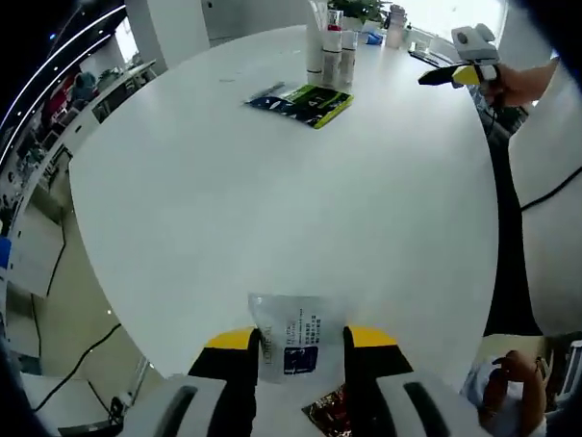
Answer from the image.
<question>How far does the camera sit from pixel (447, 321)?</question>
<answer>13.4 centimeters</answer>
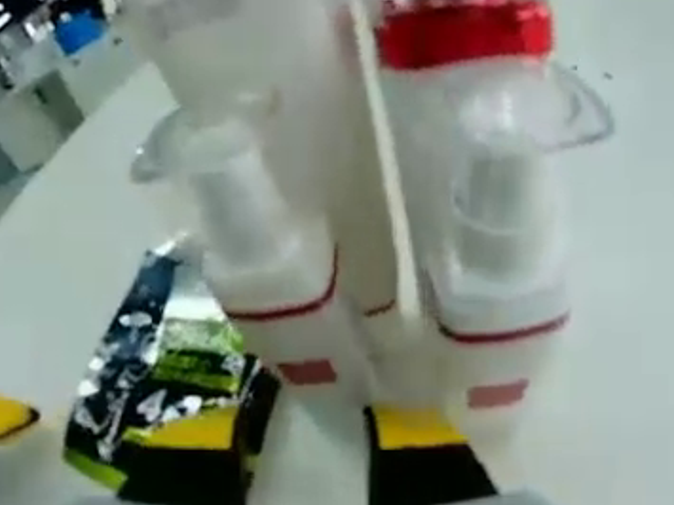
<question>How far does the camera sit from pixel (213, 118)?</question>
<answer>7.4 centimeters</answer>
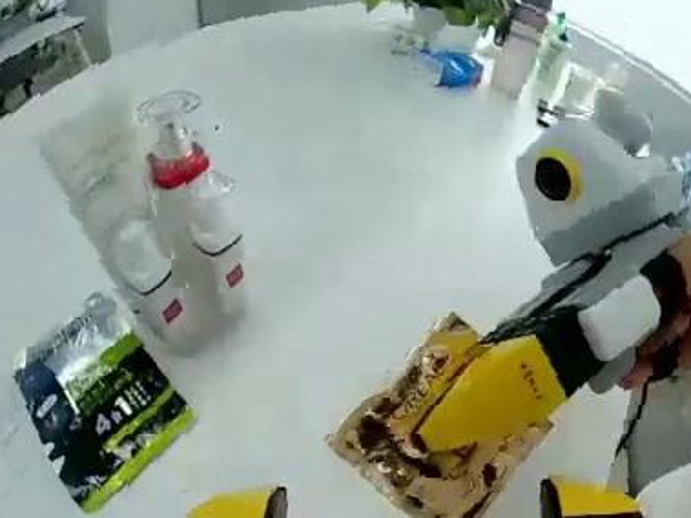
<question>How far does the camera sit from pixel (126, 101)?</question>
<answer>18.2 centimeters</answer>
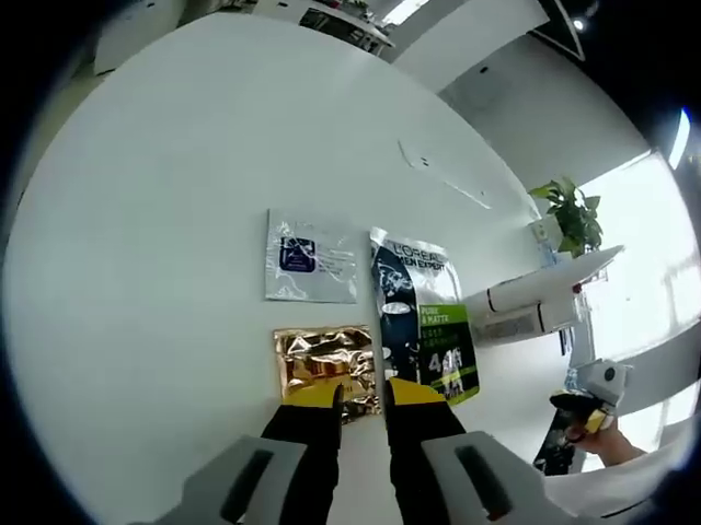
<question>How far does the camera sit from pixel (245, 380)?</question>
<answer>10.3 centimeters</answer>
